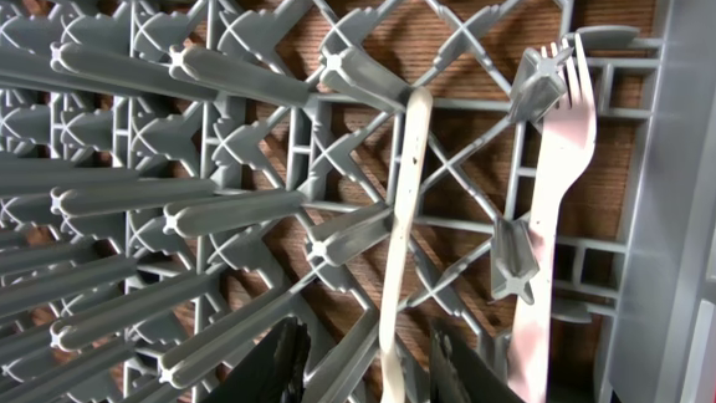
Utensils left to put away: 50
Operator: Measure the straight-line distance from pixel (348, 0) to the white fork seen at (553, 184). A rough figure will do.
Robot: 13 centimeters
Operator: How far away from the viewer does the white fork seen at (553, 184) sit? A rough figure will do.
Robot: 14 centimeters
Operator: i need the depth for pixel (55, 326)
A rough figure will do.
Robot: 15 centimeters
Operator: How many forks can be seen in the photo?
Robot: There is one fork.
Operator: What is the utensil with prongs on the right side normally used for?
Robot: It is normally used for picking up food and eating it.
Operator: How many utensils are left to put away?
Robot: 50 utensils
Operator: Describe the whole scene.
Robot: A close view from above shows a grey plastic rack with rows of angled prongs and an open grid base, resting on a brown wood-like surface. A pale fork and another long, pale utensil lie in the rack. Dark gripper fingers reach in from the bottom edge.
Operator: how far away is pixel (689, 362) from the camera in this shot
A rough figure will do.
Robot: 11 centimeters
